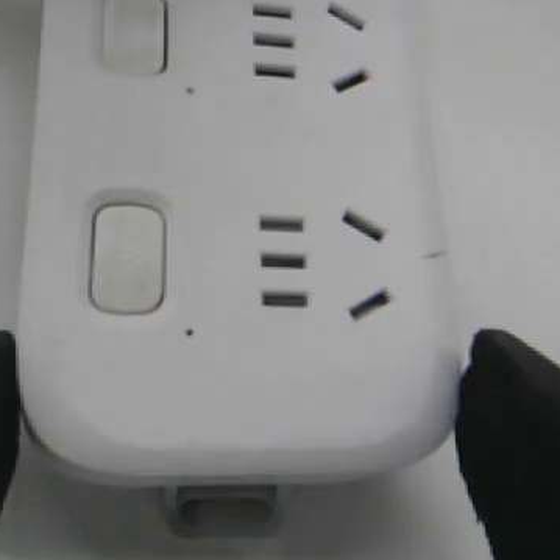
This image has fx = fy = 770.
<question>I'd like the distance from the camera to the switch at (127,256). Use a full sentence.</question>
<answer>The switch at (127,256) is at a depth of 0.11 m.</answer>
